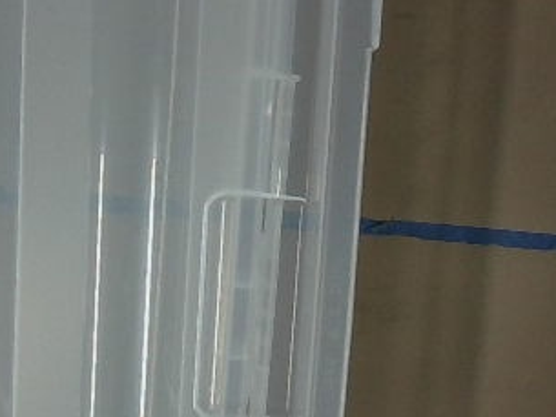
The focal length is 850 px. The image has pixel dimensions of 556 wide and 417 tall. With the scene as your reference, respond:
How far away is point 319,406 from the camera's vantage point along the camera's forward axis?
0.325 m

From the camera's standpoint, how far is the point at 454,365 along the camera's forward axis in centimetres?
50.1

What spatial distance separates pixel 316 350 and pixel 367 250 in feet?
0.564

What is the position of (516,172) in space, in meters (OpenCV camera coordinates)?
(0.135, -0.021, 0.490)

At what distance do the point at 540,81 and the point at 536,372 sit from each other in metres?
0.169

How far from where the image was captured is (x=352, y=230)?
316 millimetres

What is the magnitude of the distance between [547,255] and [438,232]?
6.5 cm

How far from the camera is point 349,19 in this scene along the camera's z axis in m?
0.306

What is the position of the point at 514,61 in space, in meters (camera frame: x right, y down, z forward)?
(0.132, -0.082, 0.481)

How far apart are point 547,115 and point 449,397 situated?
172 mm

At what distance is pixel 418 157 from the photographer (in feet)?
1.587

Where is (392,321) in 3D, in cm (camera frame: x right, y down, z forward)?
(6.6, 6.5, 49.4)

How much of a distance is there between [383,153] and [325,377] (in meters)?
0.189

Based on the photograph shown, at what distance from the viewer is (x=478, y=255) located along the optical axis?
0.494 metres

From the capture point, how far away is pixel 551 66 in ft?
1.587

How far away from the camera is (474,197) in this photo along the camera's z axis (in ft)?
1.606

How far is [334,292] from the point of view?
12.57 inches
